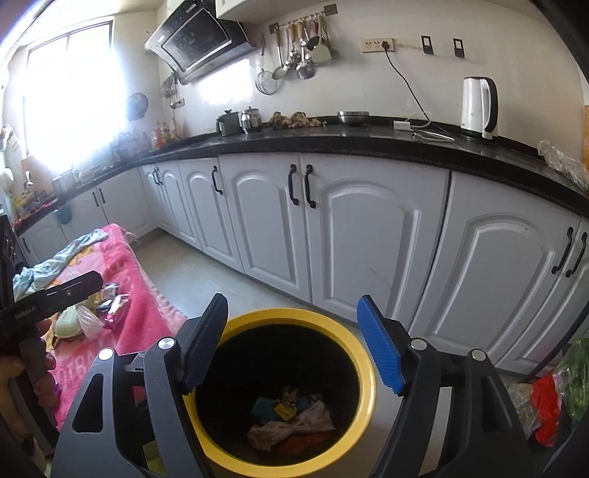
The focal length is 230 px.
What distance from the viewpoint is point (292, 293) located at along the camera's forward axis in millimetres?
948

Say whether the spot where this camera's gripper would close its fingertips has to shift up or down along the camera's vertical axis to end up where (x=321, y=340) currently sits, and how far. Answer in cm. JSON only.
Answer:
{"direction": "down", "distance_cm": 12.2}

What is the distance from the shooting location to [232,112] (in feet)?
4.468

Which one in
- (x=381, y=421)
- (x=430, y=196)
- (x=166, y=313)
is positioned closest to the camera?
(x=166, y=313)

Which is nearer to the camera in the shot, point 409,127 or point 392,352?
point 392,352

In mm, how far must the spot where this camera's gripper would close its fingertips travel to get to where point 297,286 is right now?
780

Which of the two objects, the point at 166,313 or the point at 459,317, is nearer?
the point at 166,313

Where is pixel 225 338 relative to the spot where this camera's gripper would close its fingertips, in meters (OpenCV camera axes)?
(-0.110, 0.120, 0.204)

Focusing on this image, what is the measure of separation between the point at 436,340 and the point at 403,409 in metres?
0.746

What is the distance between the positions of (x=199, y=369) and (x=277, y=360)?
1.188 ft

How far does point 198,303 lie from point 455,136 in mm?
1354

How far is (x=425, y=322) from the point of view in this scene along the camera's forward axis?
58.3 centimetres

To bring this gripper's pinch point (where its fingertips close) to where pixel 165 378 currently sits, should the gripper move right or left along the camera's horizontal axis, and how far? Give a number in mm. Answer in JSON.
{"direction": "left", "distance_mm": 43}

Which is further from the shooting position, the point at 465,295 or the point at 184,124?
the point at 184,124

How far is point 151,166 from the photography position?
1.304 meters

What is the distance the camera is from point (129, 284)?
36.8 centimetres

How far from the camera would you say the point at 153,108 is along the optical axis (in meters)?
1.766

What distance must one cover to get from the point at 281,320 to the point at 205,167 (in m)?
0.789

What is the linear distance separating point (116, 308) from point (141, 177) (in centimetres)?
168.8

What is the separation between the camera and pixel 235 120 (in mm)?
1287

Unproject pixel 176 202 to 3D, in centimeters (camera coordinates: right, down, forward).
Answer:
(-72.9, -24.6, 127.8)

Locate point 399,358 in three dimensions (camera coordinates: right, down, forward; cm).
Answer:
(4.1, 4.4, 7.0)

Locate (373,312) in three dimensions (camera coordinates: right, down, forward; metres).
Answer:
(0.039, 0.034, 0.100)

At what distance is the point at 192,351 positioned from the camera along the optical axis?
7.4cm

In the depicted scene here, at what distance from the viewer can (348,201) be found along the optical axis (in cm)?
57.1

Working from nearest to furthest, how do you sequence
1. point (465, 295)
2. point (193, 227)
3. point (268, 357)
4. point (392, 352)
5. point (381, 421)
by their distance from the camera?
point (392, 352), point (268, 357), point (465, 295), point (381, 421), point (193, 227)

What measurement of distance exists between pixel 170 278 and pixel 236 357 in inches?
45.91
